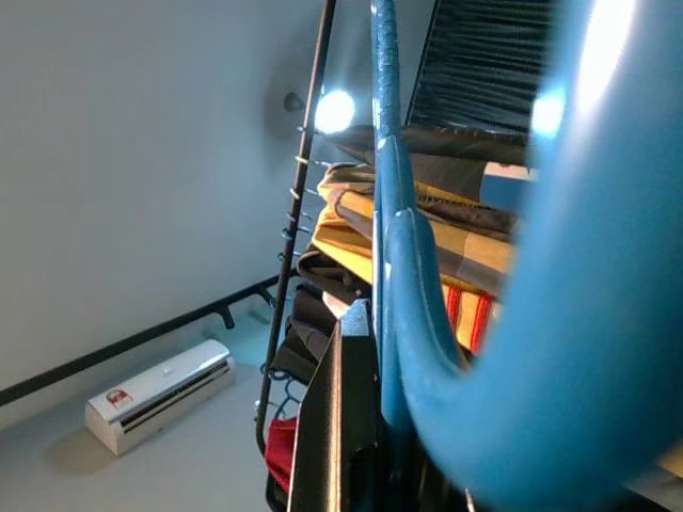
- Compare the depth of the surface at (319, 411) and the surface at (585, 203). Which is farther?
- The surface at (319, 411)
- So is the surface at (343, 398) further from the camera than 12 cm, would you say? (yes/no)
- No
- Identify whichever of the surface at (650, 397) and the surface at (413, 429) lies farther from the camera.
- The surface at (413, 429)
- How far away does the surface at (438, 459) sit from the point where this was shot?
- 5.8 cm
- Q: distance between the surface at (619, 292) and the surface at (413, 429)?
- 3.8 cm
- Tell me the distance between the surface at (319, 411) and the surface at (438, 459).
- 2.1 cm
